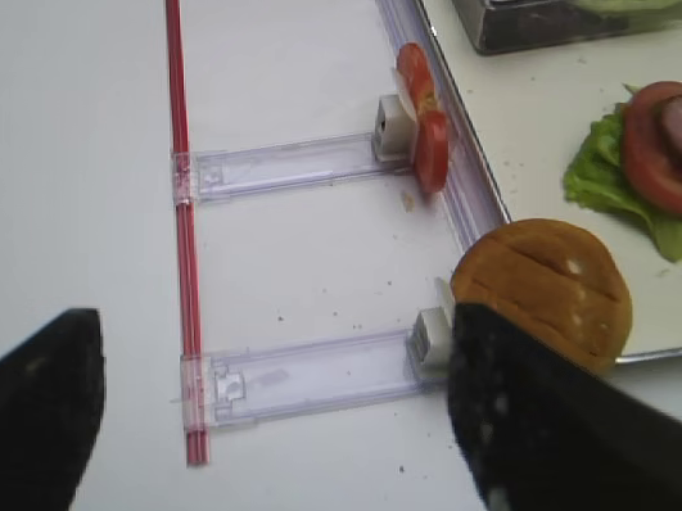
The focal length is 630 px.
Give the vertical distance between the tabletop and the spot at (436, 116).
roughly 58 mm

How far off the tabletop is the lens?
roughly 327 mm

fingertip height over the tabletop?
roughly 211 mm

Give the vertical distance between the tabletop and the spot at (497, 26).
roughly 27 mm

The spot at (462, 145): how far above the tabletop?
roughly 0 mm

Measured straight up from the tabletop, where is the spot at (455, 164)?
roughly 0 mm

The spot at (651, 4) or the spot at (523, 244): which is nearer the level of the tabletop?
the spot at (651, 4)

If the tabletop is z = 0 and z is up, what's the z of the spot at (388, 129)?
roughly 35 mm

